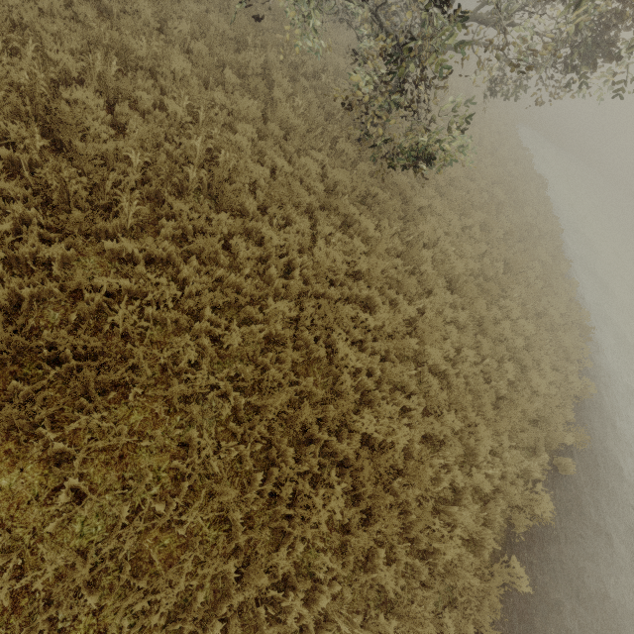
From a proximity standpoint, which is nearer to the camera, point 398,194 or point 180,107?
point 180,107

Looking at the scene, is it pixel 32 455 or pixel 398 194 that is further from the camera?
pixel 398 194

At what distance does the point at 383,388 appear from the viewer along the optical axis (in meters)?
6.43

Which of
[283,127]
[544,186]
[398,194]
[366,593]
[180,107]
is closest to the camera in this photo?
[366,593]

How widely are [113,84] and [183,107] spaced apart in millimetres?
1235

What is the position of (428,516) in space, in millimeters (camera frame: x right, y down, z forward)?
(1844, 3303, 5246)

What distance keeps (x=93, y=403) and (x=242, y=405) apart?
184 cm

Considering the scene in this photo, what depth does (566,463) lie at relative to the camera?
864cm

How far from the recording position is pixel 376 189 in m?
9.05

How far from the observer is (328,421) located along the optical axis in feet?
17.6

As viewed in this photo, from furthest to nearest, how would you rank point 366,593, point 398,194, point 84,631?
point 398,194 > point 366,593 > point 84,631

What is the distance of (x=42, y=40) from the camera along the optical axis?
5.46 m

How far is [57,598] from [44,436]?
5.29 feet

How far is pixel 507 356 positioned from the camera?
30.7ft

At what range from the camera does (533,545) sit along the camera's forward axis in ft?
22.9

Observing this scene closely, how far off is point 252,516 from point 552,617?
22.5 ft

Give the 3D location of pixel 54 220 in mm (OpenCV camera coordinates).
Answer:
(-3665, -1351, 4434)

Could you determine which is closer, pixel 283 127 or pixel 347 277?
pixel 347 277

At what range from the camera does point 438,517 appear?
581cm
